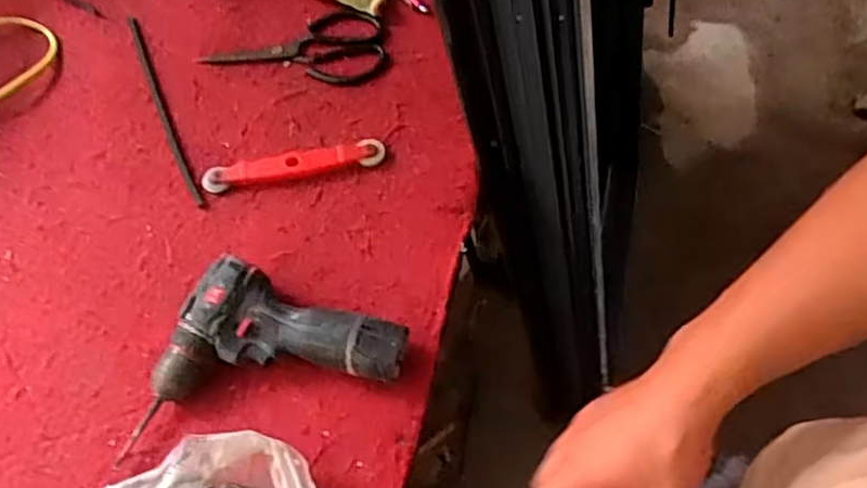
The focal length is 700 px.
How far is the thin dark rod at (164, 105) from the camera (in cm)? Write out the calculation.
Edge pixels: (129, 17), (200, 208)
True size across the view ~ 24.0 cm
Size in the image = sqrt((200 - 129)**2 + (208 - 17)**2) = 204 px
Depth = focal length * true size / size in the image = 700 * 24.0 / 204 = 82.4 cm
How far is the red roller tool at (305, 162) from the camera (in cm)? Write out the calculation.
Edge pixels: (201, 182), (386, 150)
True size across the view ~ 20.5 cm
Size in the image = sqrt((386 - 201)**2 + (182 - 150)**2) = 188 px
Depth = focal length * true size / size in the image = 700 * 20.5 / 188 = 76.3 cm
